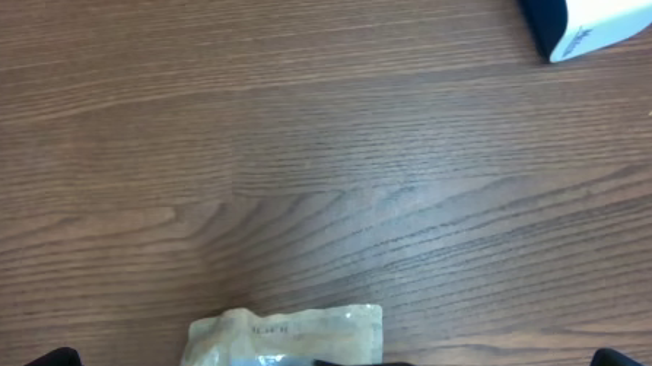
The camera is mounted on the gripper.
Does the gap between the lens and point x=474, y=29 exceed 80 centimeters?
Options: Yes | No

No

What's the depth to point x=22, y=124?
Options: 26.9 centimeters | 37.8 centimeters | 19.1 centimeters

37.8 centimeters

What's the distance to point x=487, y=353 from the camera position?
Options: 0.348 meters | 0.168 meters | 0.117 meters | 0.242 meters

0.348 meters

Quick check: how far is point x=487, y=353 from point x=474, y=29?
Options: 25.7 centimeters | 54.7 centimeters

25.7 centimeters

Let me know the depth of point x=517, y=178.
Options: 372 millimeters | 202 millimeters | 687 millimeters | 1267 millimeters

372 millimeters

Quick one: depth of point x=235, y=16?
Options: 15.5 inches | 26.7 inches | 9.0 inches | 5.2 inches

15.5 inches

